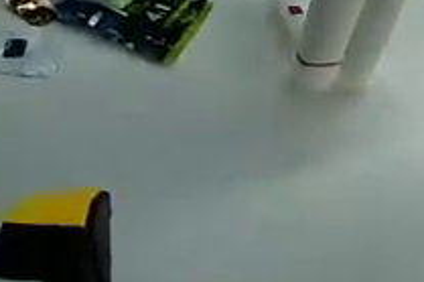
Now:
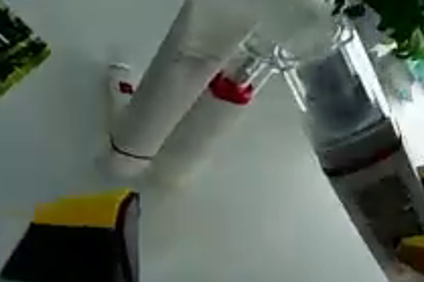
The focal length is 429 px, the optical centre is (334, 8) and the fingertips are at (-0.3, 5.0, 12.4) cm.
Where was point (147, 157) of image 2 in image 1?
[335, 62]
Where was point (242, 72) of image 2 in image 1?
out of view
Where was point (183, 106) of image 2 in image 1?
[357, 4]
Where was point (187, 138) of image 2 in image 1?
[369, 33]
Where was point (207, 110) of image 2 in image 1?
[380, 0]
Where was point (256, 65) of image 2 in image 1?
out of view
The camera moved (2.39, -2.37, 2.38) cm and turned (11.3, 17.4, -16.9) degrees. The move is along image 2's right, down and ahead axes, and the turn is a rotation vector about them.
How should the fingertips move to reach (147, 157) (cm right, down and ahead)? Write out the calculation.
Match in image 1: (335, 62)
Lens distortion: too large to triangulate
Depth ≈ 31.7 cm
Right of the camera ≈ -15.6 cm
Down from the camera ≈ 12.4 cm
From the fingertips = (right, down, depth) - fingertips = (-15.6, 12.4, 31.7) - (-0.3, 5.0, 12.4) = (-15.3, 7.4, 19.3) cm
If I closed now, would that point be between the fingertips? no
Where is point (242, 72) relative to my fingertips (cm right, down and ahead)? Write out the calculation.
Match in image 1: out of view, so can't triangulate
Depth ≈ 32.8 cm
Right of the camera ≈ -7.2 cm
Down from the camera ≈ 5.0 cm
From the fingertips = (right, down, depth) - fingertips = (-7.2, 5.0, 32.8) - (-0.3, 5.0, 12.4) = (-6.9, 0.0, 20.4) cm
If I closed now, would that point be between the fingertips? no
